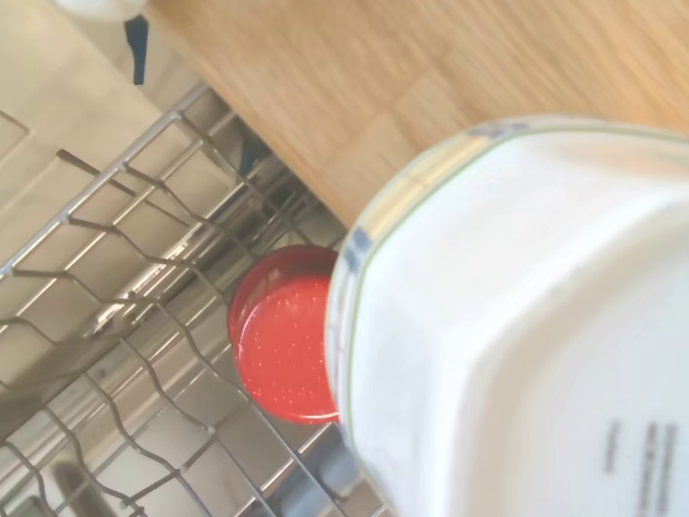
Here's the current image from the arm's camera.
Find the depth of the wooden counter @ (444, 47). The depth is 19.0 centimeters.
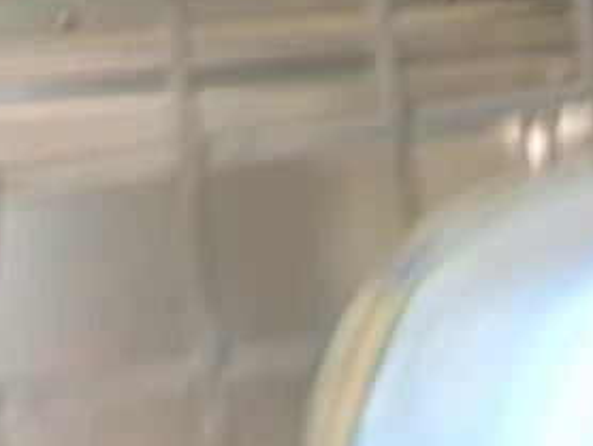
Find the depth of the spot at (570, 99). The depth is 20.5 centimeters.
